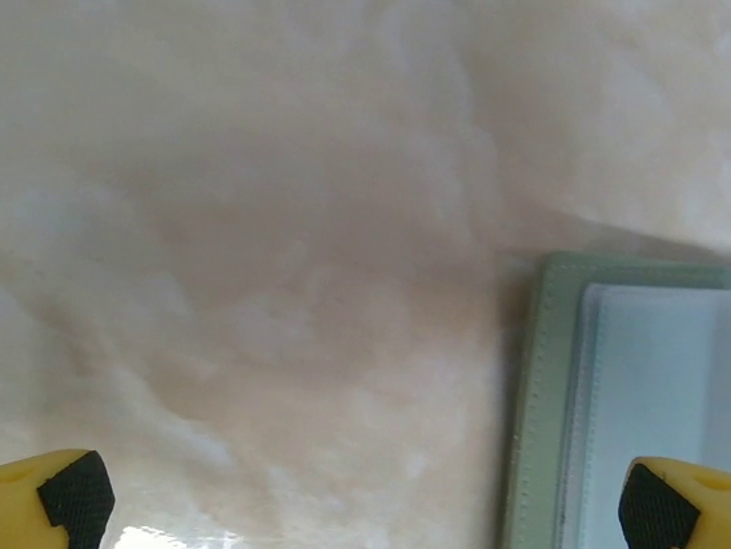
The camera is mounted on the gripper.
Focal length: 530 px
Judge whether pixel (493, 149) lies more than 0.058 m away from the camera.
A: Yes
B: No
A: Yes
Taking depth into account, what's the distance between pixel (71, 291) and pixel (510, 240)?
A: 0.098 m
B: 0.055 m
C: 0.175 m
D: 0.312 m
A: 0.098 m
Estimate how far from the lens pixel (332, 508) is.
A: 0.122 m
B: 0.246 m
A: 0.122 m
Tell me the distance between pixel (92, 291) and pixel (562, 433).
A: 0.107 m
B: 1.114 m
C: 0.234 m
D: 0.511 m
A: 0.107 m
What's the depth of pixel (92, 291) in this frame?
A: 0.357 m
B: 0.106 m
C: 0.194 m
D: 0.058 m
B: 0.106 m
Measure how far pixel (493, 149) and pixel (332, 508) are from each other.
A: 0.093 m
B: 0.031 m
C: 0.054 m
A: 0.093 m
